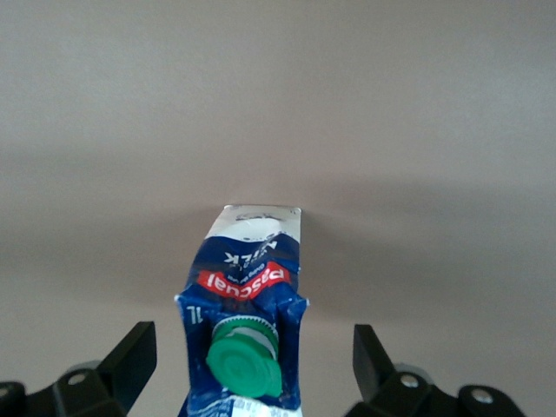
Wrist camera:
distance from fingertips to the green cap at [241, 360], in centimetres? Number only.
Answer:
2.3
